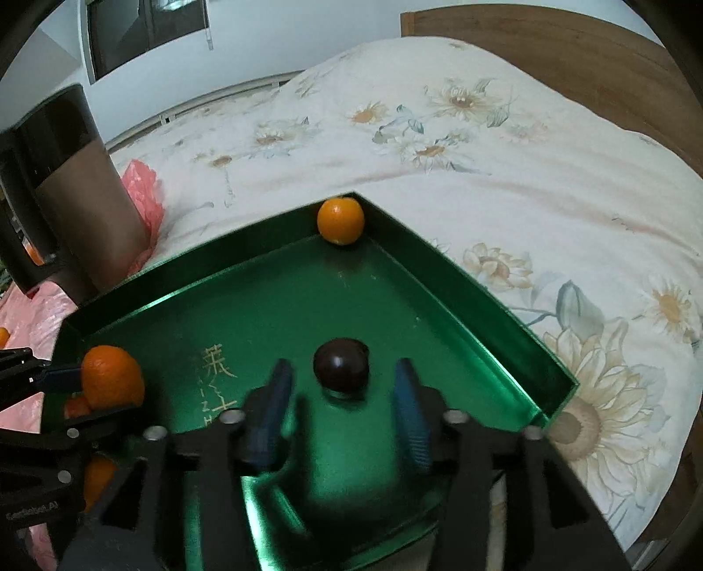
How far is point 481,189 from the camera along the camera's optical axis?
247 mm

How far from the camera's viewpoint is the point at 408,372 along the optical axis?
10.3 cm

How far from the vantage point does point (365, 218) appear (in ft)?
0.710

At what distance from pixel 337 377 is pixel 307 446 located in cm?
3.8

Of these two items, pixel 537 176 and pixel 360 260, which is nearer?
pixel 360 260

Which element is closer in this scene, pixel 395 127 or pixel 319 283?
pixel 319 283

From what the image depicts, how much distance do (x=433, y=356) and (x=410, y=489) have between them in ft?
0.243

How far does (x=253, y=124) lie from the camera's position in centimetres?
54.4

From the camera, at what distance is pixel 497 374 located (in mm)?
130

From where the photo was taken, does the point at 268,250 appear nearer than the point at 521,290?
No

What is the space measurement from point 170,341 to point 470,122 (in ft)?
1.670

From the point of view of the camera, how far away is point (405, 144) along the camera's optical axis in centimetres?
33.7

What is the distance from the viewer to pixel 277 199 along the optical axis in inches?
10.42

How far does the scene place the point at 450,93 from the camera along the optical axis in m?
0.390

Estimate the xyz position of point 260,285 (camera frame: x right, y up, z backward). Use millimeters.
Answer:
(-61, 7, -192)

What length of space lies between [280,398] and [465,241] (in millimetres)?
178

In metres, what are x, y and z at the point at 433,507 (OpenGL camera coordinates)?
(0.040, -0.095, -0.088)

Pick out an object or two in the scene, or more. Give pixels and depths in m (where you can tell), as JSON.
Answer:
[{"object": "dark round fruit", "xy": [341, 370], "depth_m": 0.119}, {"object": "small orange", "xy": [341, 220], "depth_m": 0.198}, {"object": "dark cylindrical container", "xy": [70, 189]}]
